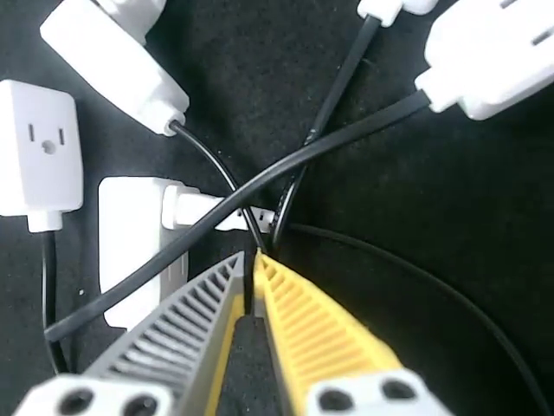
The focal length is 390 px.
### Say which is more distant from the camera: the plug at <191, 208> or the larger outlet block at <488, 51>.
The plug.

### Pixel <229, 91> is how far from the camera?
Roughly 0.143 m.

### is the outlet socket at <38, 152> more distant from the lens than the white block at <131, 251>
Yes.

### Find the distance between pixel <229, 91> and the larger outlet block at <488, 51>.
Roughly 0.082 m.

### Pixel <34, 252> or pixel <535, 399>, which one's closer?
Pixel <535, 399>.

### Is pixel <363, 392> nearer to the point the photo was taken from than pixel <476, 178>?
Yes.

